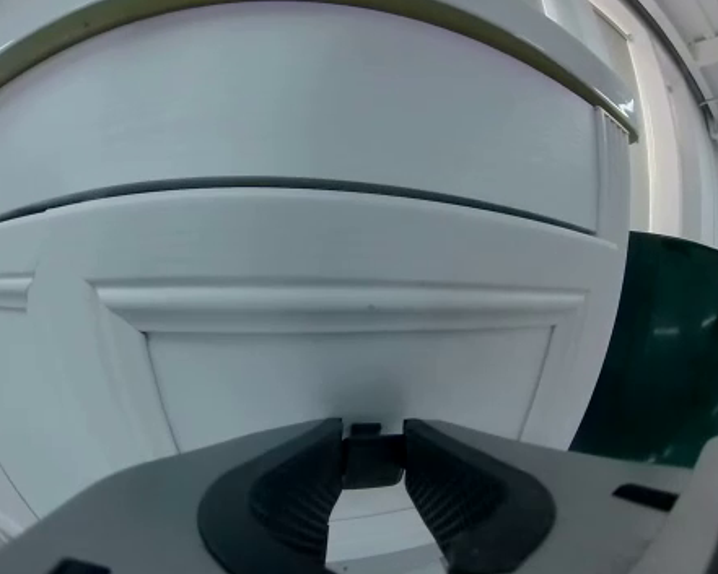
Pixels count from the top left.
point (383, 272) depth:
9 centimetres.
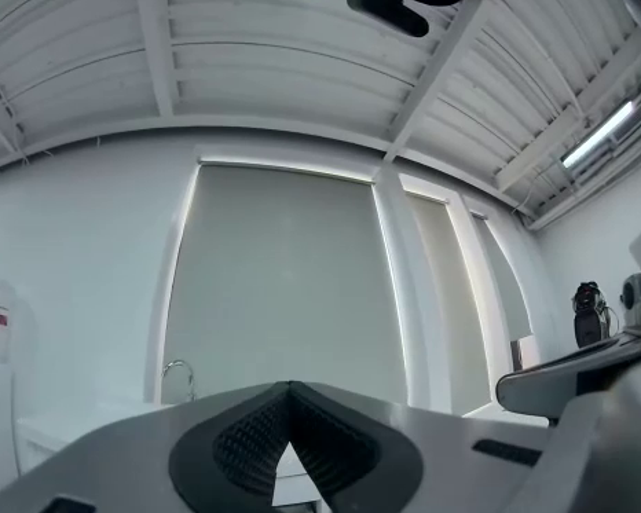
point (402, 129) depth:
165 centimetres.
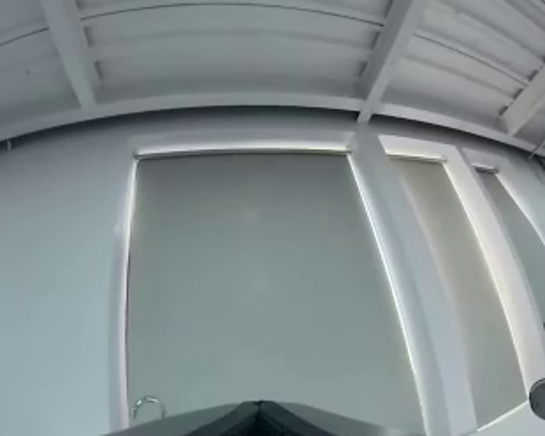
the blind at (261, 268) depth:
142 centimetres.
